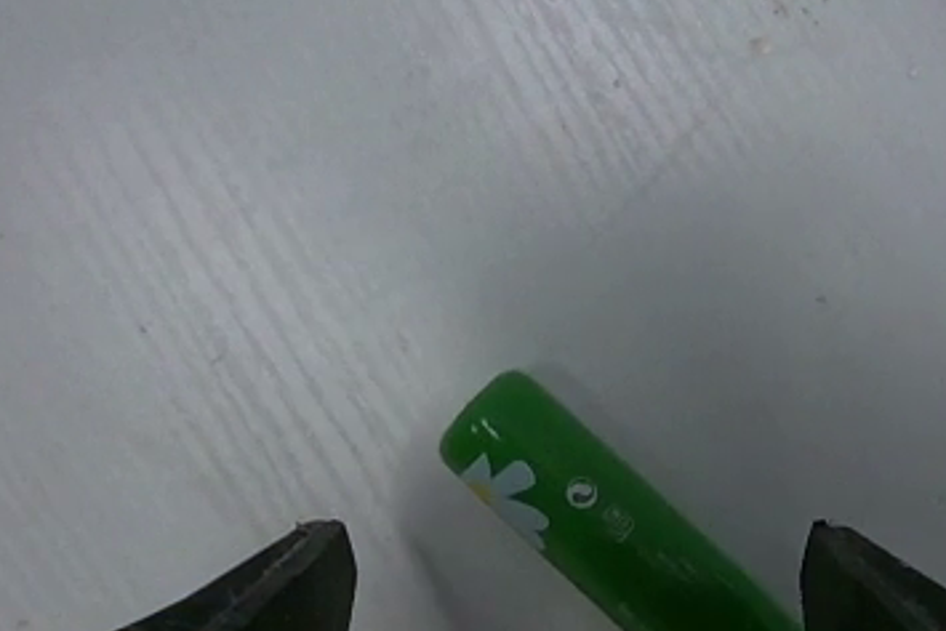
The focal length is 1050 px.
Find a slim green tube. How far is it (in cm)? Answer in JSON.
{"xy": [576, 504], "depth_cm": 15.0}
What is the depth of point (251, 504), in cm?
17.1
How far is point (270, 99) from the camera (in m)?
0.161
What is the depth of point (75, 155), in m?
0.165
